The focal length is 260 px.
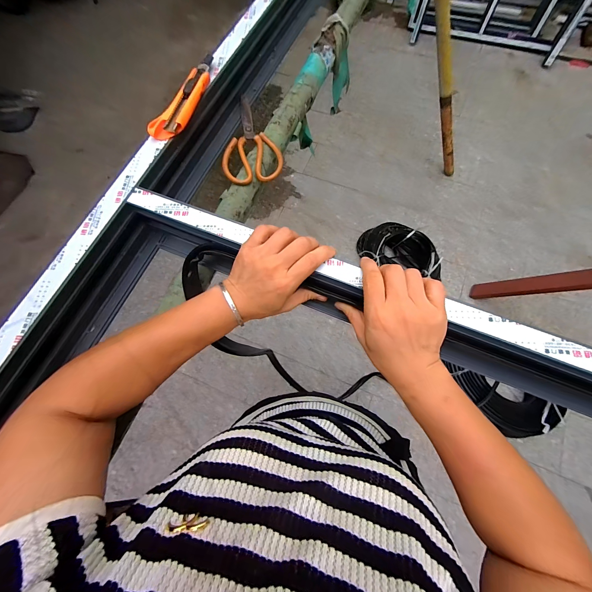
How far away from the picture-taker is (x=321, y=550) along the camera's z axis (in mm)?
195

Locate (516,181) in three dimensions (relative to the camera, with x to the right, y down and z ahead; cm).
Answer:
(138.9, -72.0, 166.6)

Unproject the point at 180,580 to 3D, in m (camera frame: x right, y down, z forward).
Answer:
(-0.073, 0.180, 0.167)

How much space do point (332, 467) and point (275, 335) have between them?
3.959 ft

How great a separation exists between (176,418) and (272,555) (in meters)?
1.324

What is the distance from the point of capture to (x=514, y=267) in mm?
1527

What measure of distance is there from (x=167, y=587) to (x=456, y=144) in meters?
2.393

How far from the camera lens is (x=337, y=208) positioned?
5.593ft

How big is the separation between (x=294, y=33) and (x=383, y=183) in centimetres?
133.1

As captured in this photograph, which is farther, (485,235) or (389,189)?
(389,189)

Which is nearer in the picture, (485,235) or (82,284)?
(82,284)

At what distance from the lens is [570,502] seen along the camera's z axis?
1176 mm

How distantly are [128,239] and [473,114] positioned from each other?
260.2 centimetres

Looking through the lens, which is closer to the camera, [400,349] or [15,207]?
[400,349]

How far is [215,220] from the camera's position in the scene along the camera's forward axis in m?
0.342

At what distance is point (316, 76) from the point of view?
0.536m

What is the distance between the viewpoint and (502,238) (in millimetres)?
1576

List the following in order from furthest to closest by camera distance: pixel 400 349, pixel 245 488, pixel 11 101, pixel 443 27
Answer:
pixel 11 101
pixel 443 27
pixel 400 349
pixel 245 488

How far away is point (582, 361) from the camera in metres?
0.269

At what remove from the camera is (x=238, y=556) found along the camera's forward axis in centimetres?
18.1

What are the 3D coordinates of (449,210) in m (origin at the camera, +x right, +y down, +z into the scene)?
(0.961, -0.536, 1.661)

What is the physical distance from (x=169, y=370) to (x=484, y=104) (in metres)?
2.782

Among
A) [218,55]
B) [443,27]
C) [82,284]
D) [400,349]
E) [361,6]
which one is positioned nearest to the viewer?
[400,349]
